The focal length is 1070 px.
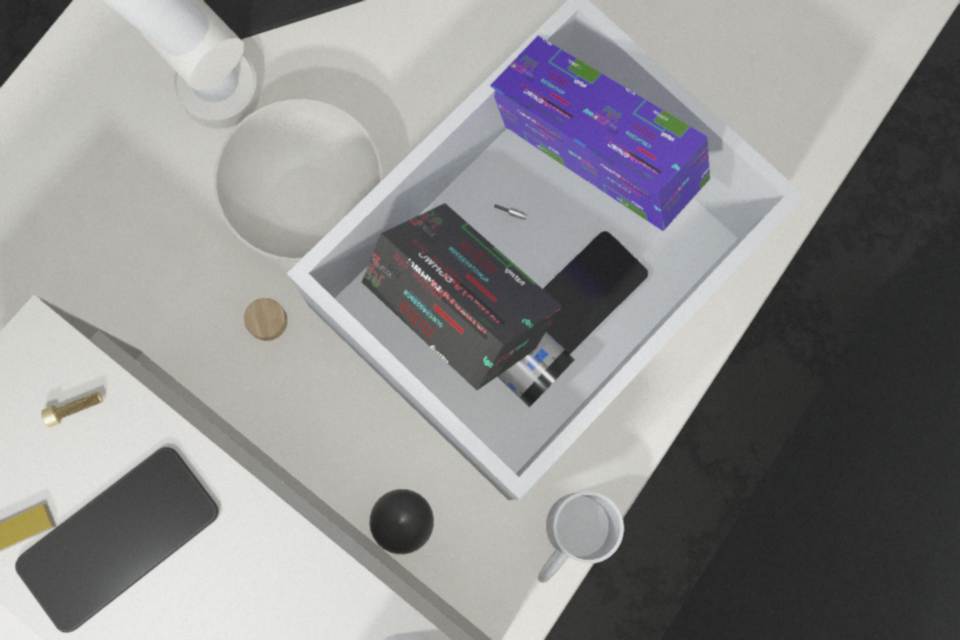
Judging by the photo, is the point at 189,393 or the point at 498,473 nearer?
the point at 498,473

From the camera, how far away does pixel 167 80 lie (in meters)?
1.203

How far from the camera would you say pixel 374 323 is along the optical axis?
3.806 ft

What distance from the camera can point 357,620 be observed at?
0.818 meters

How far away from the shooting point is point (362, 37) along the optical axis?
4.002 ft

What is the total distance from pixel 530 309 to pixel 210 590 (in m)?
0.381

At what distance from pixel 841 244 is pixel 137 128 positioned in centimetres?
149.3

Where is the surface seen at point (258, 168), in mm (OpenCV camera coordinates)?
(-243, -166, 1173)

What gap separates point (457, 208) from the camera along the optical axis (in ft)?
3.890

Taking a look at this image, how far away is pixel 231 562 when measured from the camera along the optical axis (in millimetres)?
822

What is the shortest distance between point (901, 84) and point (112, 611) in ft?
3.294

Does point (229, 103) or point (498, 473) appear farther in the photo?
point (229, 103)

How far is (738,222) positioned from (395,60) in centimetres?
42.6

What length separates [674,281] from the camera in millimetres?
1180

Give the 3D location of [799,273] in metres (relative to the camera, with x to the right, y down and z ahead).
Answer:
(0.648, -0.094, 2.164)

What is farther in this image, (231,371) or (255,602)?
(231,371)

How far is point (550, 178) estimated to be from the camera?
1195mm
